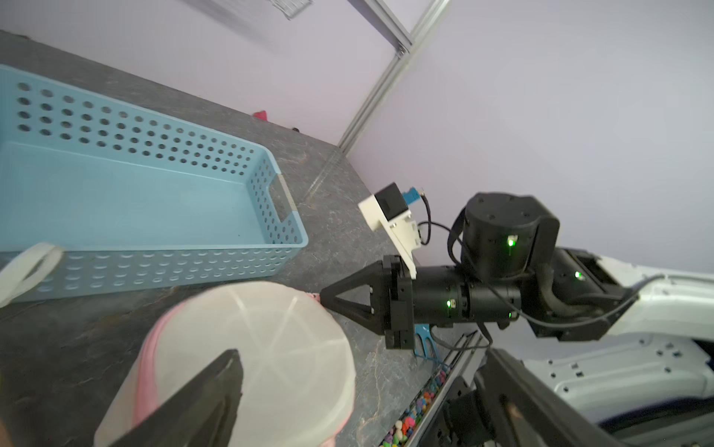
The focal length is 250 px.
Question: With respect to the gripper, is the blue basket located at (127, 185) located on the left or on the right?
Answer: Left.

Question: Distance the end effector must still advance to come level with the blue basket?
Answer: ~253 mm.

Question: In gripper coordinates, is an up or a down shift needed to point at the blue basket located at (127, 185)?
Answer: Down.

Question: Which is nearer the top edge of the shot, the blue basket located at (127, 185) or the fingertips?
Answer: The blue basket located at (127, 185).

